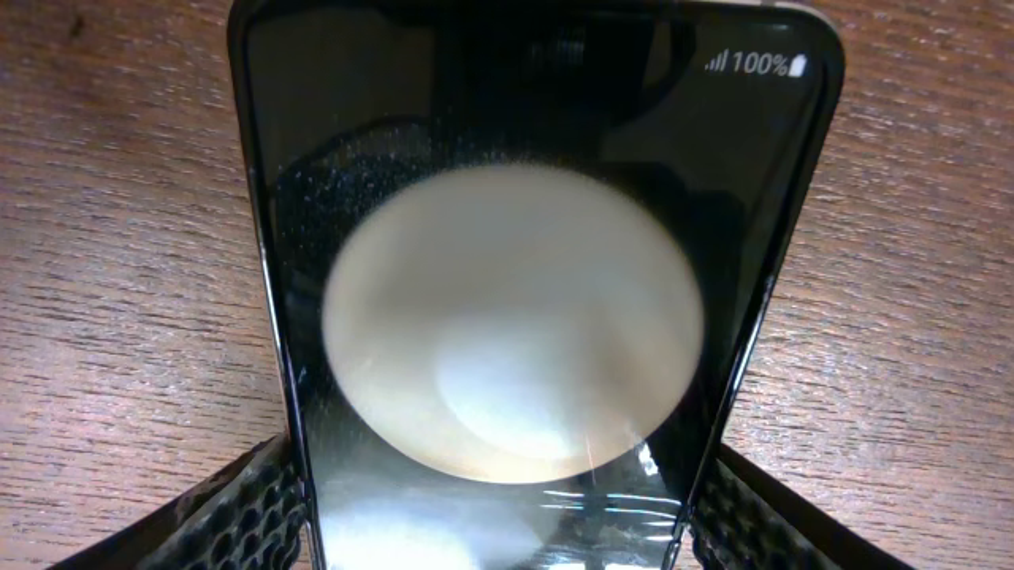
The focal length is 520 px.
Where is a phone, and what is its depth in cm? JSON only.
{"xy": [507, 238], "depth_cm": 6.3}
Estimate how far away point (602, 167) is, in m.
0.060
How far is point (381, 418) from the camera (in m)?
0.075
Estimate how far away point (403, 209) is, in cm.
6.1
